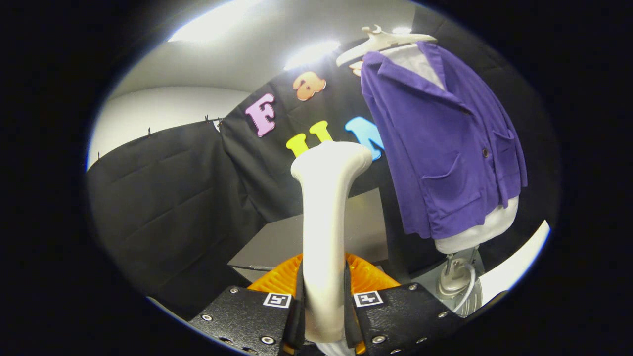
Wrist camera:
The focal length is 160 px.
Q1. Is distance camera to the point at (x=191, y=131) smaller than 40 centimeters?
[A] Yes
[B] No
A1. [B] No

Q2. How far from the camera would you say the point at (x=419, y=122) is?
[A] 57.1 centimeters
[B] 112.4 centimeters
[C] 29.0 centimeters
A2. [C] 29.0 centimeters

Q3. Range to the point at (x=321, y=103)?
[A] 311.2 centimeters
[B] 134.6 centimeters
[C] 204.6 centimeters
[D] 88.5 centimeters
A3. [D] 88.5 centimeters

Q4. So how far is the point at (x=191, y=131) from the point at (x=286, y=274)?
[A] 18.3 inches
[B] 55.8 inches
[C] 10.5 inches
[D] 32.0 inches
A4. [B] 55.8 inches

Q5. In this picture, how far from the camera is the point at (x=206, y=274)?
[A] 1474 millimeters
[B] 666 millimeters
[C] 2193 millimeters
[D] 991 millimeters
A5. [B] 666 millimeters

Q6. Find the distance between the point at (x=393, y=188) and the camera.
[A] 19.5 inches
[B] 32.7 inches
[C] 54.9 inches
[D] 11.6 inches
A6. [B] 32.7 inches

